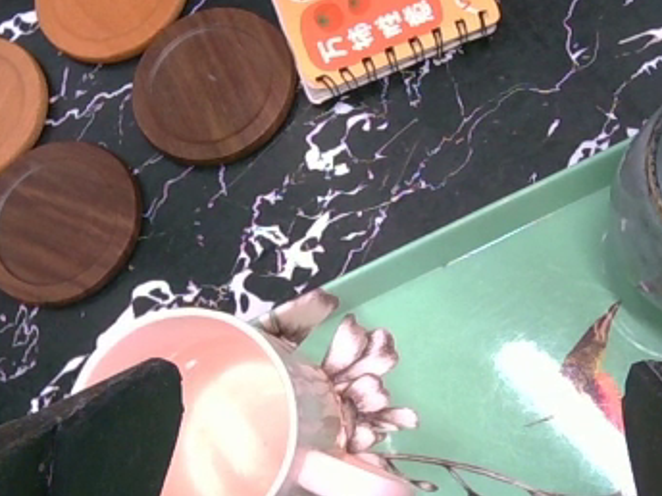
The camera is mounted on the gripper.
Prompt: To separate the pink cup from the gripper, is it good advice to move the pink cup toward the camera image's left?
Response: yes

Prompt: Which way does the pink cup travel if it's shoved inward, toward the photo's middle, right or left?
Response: right

